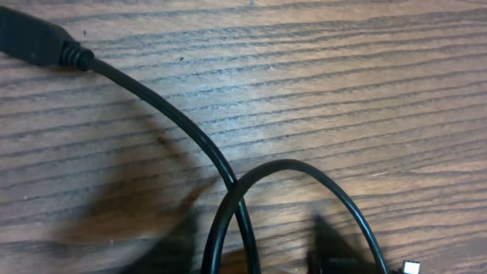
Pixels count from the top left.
Project the fingertip-to-plug @ x=36, y=41 vector onto the approach axis: how long is it? I need it in metres.
Answer: 0.032 metres
Left or right of the gripper: the plug @ x=36, y=41?
Answer: left
how about the plug @ x=36, y=41, up or down from the gripper's centerline in the gripper cam?
Answer: up
